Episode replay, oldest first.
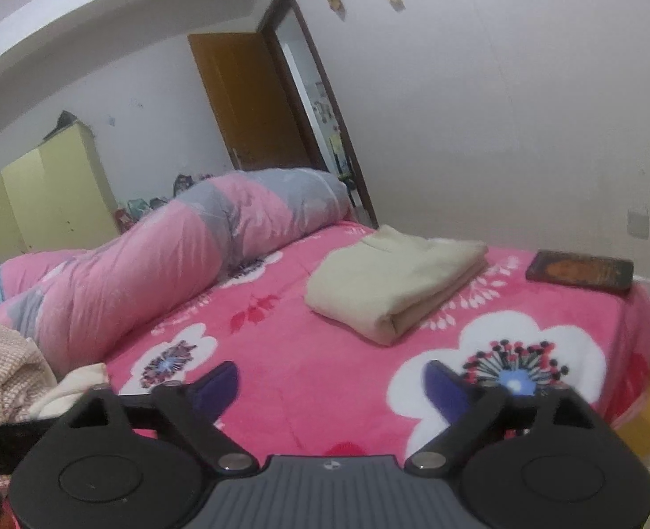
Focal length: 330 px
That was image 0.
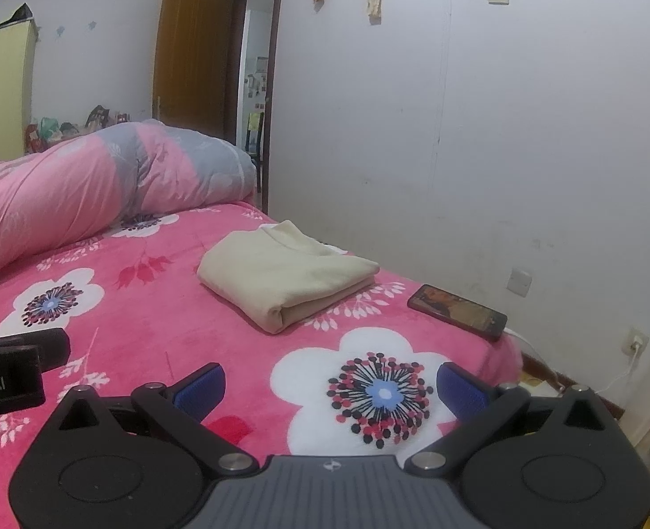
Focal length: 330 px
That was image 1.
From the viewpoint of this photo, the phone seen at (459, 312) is 19.1 inches away.
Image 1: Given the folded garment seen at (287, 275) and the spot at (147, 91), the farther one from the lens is the spot at (147, 91).
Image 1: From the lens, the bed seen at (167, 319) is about 17.8 inches away.
